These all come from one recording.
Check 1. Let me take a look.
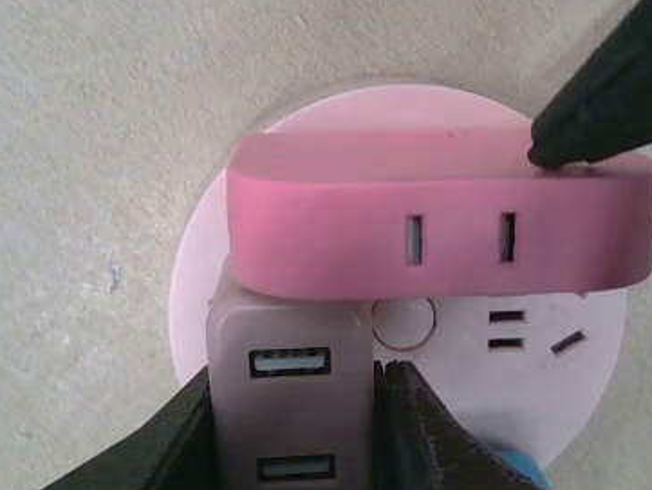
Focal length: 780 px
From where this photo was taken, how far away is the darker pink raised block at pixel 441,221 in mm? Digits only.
103
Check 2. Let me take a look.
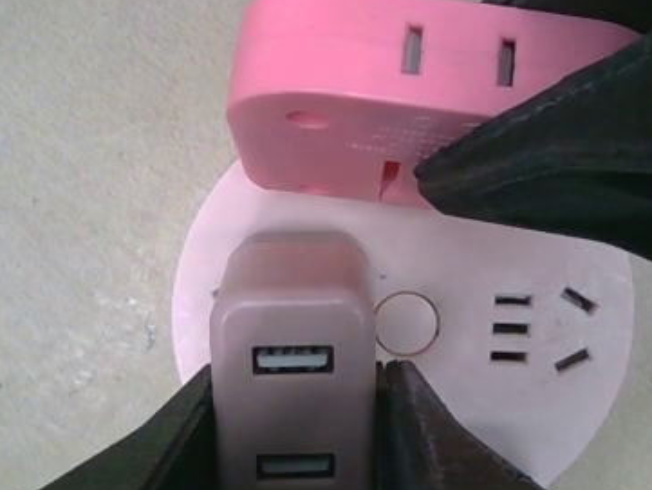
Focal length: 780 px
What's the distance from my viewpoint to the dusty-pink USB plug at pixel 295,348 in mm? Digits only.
120
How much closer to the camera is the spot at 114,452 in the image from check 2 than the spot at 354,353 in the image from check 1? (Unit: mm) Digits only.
21
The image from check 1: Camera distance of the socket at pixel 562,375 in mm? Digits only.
170
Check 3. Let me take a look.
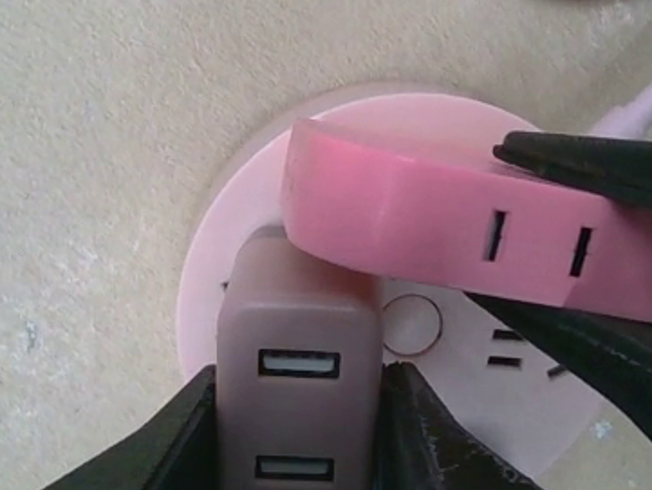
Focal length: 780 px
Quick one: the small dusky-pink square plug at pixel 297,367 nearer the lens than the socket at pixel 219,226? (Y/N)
Y.
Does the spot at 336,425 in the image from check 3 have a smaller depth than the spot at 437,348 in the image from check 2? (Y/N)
Y.
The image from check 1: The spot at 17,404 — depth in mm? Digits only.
197
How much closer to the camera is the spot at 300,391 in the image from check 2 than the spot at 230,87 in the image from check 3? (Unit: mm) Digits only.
61
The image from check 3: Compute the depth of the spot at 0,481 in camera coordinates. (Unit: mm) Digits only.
196
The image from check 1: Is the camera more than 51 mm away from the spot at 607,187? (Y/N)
Y.
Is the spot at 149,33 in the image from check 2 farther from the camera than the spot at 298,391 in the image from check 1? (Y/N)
Y.
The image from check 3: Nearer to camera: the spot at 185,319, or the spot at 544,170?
spot at 544,170
